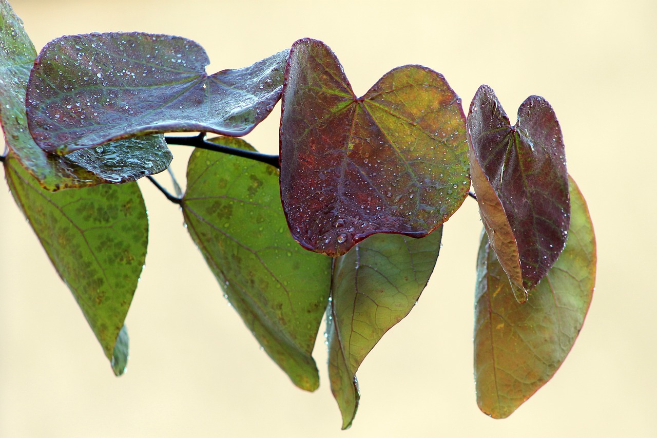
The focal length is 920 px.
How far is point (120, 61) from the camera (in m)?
0.27
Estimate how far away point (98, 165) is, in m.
0.25
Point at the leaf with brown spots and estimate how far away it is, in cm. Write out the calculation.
Location: (257, 255)
Edges: (208, 151), (318, 384)
Size in the image = √((318 − 208)² + (384 − 151)²) = 258 px
Physical size ≈ 9.0 cm
Distance = focal length × physical size / size in the image = 920 × 9.0 / 258 = 32.1 cm
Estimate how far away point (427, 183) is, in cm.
25.8
